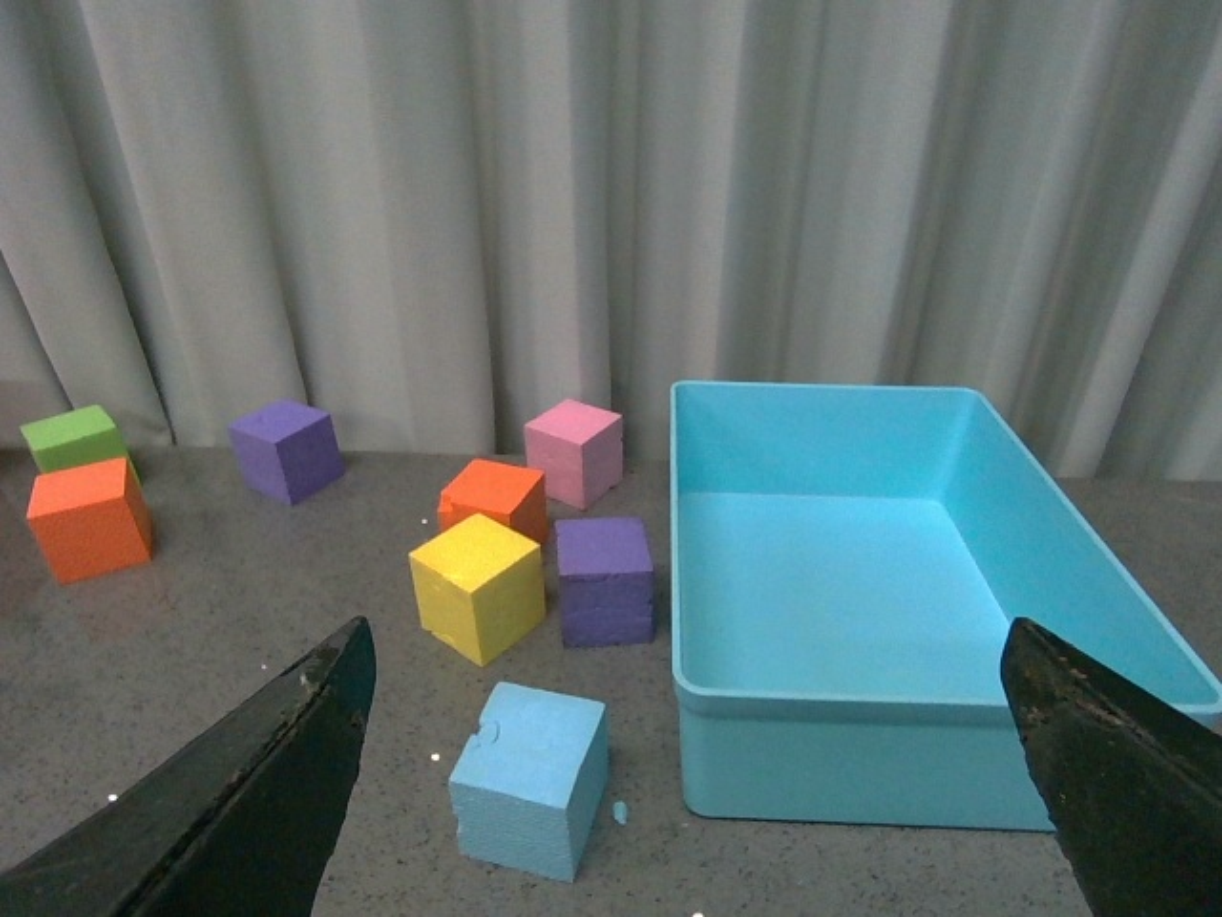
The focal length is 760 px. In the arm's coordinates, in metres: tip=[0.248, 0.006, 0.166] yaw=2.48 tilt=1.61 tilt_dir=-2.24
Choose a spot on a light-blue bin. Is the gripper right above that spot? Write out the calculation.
Light-blue bin: pixel (860, 767)
Where the gripper would land: below the image
Offset right in the image ~ 0.101 m
Offset up in the image ~ 0.166 m
Image right, in the arm's axes = (cos(yaw), sin(yaw)) = (cos(2.48), sin(2.48)) = (-0.789, 0.614)
Image up, in the arm's axes = (-sin(yaw), cos(yaw)) = (-0.614, -0.789)
Move = offset right * image right + offset up * image up = 0.101 * (-0.789, 0.614) + 0.166 * (-0.614, -0.789) = (-0.182, -0.069) m
Target = tip + move = (0.248, 0.006) + (-0.182, -0.069) = (0.066, -0.063) m
Distance to move = sqrt((-0.182)**2 + (-0.069)**2) = 0.195 m
Lined up (within 0.02 m)? 0.195 >= 0.02, so no
